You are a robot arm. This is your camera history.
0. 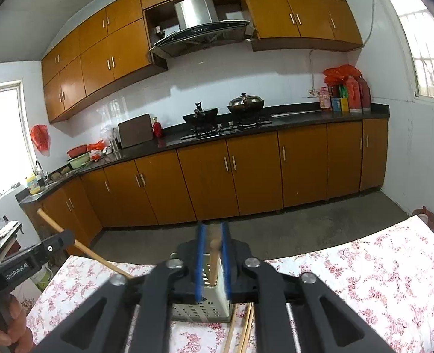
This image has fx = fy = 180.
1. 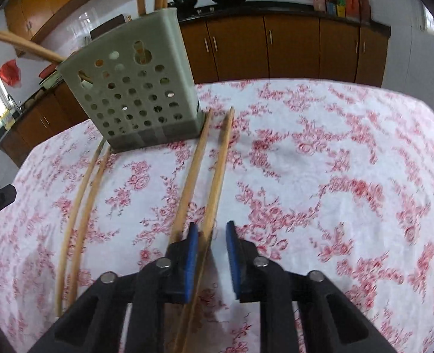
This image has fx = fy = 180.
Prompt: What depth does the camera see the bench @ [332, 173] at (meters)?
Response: ~0.15 meters

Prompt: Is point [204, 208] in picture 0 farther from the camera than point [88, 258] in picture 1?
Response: yes

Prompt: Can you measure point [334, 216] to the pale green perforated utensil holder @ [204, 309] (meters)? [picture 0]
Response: ~1.45 meters

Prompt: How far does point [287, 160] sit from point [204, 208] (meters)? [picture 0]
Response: ~0.78 meters

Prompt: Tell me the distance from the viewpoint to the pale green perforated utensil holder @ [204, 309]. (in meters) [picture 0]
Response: ~0.24 meters

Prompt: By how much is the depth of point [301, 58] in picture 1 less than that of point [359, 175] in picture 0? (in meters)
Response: 0.26 meters

